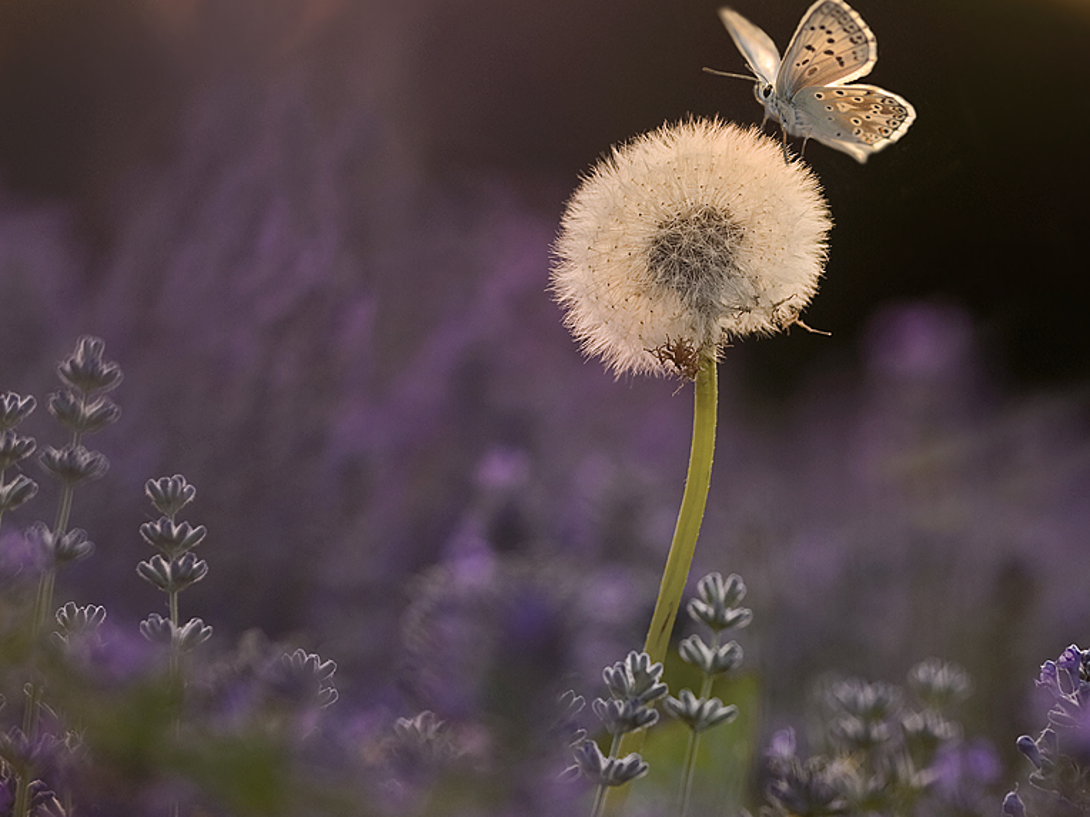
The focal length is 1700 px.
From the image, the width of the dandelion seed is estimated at 3.9 centimeters.
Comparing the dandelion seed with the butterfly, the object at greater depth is the butterfly.
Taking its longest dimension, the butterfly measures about 3.6 centimeters.
